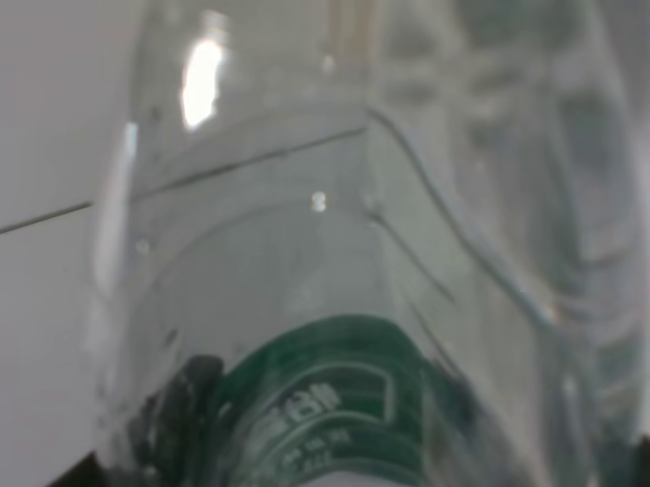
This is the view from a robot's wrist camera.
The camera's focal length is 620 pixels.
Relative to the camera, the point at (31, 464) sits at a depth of 34.7 centimeters.
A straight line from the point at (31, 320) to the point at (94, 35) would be 16.7 centimeters long.
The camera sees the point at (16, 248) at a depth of 34.8 centimeters.
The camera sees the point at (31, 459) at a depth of 34.6 centimeters.
